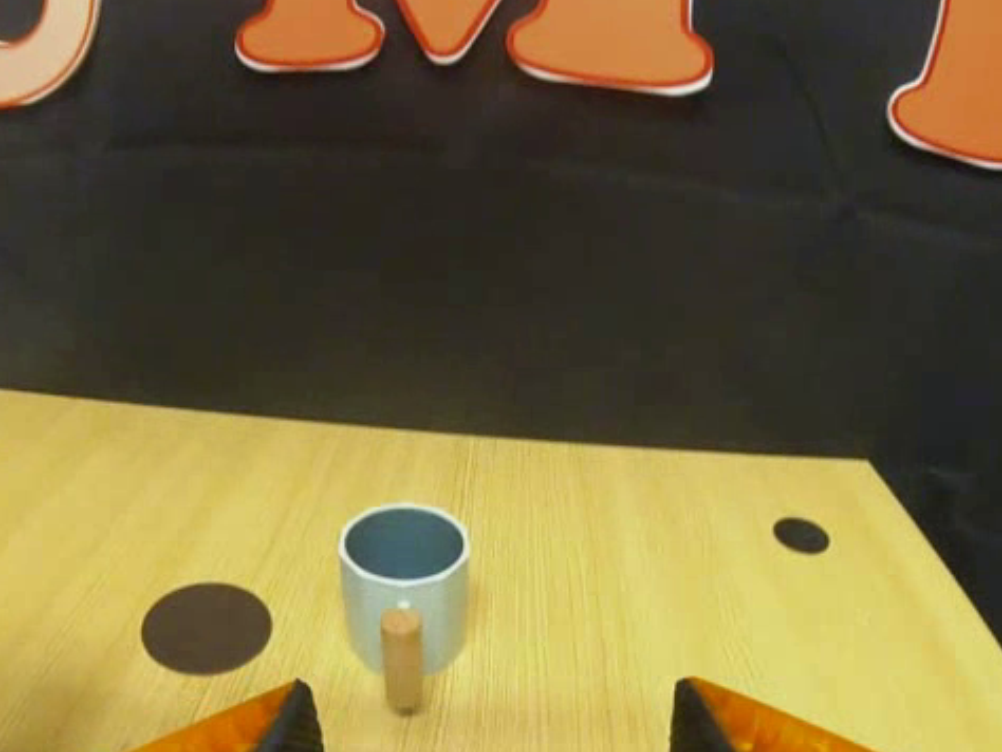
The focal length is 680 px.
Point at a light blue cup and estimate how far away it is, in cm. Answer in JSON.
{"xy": [402, 539], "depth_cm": 41.4}
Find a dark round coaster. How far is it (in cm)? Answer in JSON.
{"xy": [203, 624], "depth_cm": 40.1}
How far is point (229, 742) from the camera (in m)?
0.111
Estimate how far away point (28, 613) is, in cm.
38.1
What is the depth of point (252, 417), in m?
0.693
